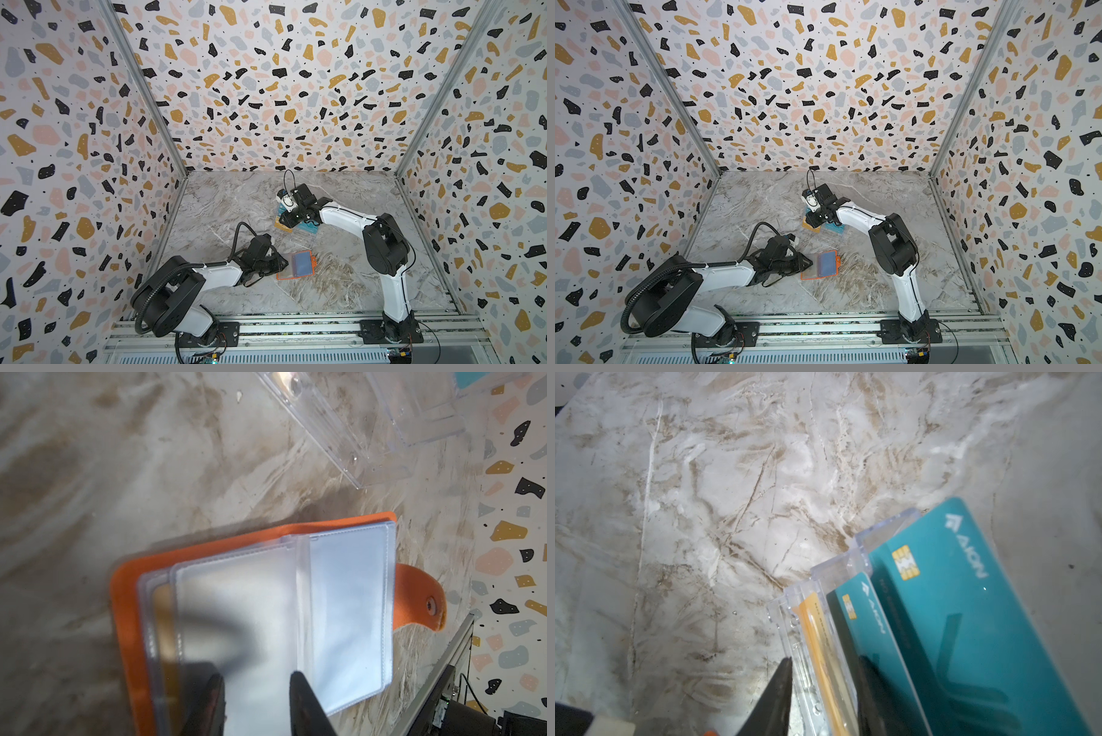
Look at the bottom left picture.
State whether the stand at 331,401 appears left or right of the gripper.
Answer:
It's right for the stand at 331,401.
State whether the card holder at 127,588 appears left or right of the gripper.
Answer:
It's left for the card holder at 127,588.
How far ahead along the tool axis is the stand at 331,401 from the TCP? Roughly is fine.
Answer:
0.10 metres along the approach axis.
